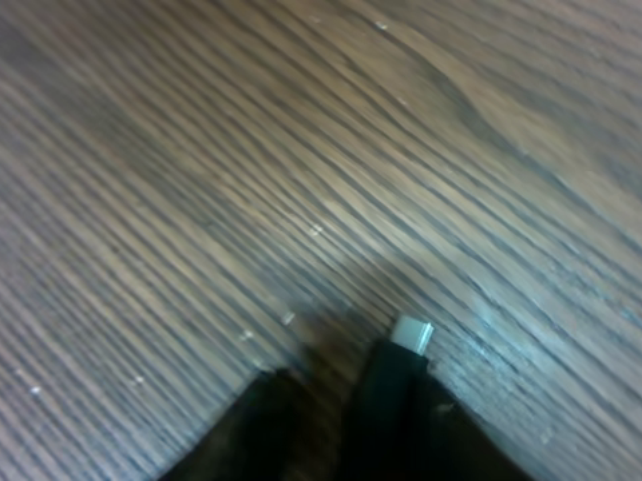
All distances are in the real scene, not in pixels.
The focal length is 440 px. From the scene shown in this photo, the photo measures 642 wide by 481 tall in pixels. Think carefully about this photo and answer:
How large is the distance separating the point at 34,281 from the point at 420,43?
0.124 m

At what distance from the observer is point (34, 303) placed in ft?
0.385

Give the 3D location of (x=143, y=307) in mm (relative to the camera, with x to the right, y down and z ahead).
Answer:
(-44, 17, 113)

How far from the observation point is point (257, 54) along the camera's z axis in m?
0.130

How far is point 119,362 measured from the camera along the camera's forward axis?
111 millimetres

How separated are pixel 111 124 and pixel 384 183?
0.080 meters

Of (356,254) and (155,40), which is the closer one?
(356,254)

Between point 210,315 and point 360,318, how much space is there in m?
0.037

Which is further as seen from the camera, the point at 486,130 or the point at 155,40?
the point at 155,40

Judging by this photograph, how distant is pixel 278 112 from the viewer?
124mm

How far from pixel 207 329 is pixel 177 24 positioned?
0.306ft

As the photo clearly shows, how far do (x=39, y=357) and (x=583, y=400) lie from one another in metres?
0.132

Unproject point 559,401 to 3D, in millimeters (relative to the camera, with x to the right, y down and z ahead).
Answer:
(55, 37, 96)

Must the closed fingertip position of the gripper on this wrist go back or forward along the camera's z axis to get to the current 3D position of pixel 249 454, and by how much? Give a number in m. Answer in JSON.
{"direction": "back", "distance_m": 0.028}

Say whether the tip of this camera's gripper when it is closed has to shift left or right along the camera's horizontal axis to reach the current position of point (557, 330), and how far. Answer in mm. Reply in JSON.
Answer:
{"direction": "right", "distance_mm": 49}

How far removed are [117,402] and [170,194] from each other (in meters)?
0.054

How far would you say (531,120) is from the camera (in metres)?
0.114

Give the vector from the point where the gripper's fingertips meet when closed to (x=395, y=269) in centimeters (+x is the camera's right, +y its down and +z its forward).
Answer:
(1.1, -2.7, 1.4)

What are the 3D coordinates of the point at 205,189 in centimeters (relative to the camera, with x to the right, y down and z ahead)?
(-3.1, -1.4, 12.0)

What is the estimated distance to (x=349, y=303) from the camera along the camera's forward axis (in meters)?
0.107

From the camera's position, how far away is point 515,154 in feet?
0.368

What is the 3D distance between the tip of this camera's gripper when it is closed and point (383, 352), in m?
0.011

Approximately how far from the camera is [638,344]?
0.317 feet

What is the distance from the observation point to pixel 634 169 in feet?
0.352
